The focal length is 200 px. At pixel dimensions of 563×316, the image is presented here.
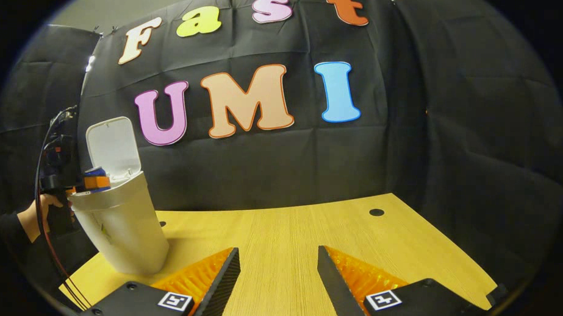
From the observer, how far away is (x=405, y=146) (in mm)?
797

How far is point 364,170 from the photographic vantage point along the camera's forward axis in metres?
0.818

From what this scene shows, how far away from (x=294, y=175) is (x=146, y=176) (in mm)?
715

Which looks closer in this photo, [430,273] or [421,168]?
[430,273]

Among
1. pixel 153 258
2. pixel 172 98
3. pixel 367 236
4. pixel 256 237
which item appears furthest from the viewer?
pixel 172 98

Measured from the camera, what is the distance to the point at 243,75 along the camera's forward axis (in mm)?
756

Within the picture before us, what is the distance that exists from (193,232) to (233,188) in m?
0.282

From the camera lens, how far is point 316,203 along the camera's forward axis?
0.846 metres

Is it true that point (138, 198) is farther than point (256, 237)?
No

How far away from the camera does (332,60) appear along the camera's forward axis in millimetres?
744

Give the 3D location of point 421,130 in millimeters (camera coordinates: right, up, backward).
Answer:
(669, 172, -784)

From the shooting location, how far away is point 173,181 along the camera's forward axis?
828mm

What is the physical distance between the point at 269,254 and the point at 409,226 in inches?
18.26

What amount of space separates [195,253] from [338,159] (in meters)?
0.666

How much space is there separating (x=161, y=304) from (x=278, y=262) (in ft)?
1.549

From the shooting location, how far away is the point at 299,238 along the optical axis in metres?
0.567

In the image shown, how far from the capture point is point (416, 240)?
1.442 feet

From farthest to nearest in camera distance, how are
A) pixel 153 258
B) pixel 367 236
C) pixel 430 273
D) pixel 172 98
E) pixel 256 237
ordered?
pixel 172 98 > pixel 256 237 > pixel 367 236 > pixel 153 258 > pixel 430 273

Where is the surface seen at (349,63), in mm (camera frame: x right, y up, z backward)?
(293, 475, -744)

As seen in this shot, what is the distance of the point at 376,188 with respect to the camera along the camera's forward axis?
830 millimetres

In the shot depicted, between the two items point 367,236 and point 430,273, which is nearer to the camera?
point 430,273

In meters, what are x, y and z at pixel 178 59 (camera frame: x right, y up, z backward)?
(-0.461, 0.532, -0.731)

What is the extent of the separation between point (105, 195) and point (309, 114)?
741 millimetres
